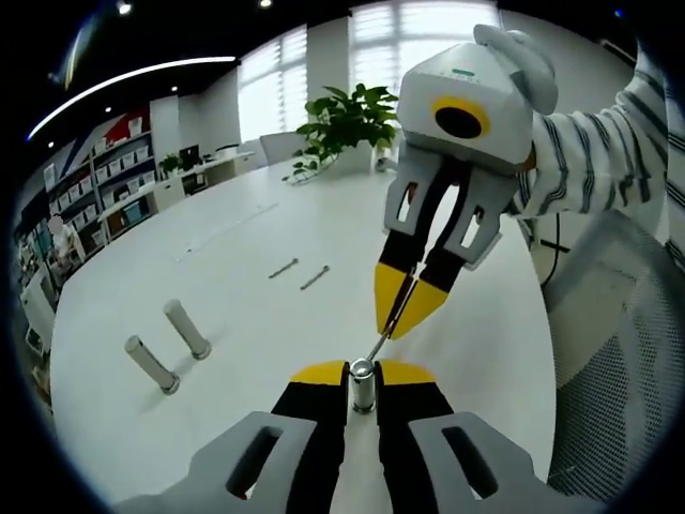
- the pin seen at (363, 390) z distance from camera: 12.1 cm
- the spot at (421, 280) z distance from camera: 13.1 cm
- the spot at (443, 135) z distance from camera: 10.1 cm
